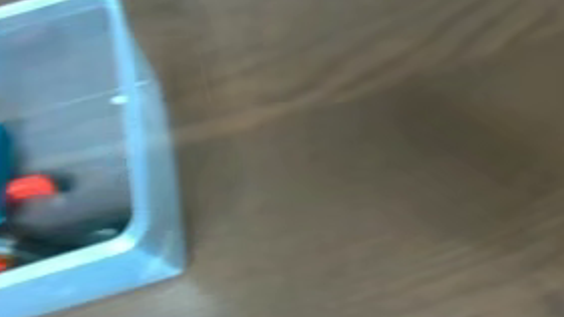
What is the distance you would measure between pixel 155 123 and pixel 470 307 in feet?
0.823

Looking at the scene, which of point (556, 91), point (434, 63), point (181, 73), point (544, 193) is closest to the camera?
point (544, 193)

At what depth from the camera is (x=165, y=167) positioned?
0.464 metres

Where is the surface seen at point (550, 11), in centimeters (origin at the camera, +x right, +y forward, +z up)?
(20.2, 47.1, 11.1)

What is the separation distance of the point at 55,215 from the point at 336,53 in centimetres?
23.5

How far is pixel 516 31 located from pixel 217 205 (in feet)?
0.830

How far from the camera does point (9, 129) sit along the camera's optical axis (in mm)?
534

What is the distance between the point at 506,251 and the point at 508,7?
0.636 ft

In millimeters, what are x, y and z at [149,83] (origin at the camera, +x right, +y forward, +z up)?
(-93, 498, 54)

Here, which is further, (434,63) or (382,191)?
(434,63)

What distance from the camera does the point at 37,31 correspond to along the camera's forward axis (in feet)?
1.518

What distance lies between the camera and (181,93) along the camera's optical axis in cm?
51.4

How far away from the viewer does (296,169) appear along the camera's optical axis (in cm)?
46.4

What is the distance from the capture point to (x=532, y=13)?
1.556ft

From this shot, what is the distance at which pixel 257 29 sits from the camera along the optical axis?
524mm

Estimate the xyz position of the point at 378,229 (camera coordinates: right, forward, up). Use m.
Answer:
(0.065, 0.430, -0.048)

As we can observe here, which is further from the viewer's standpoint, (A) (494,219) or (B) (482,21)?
(B) (482,21)

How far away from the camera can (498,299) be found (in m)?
0.391

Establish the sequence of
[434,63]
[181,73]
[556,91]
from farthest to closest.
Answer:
[181,73] → [434,63] → [556,91]

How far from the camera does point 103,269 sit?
15.32 inches

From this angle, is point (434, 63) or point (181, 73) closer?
point (434, 63)

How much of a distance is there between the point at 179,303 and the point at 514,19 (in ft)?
1.038

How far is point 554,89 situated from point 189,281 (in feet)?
0.941
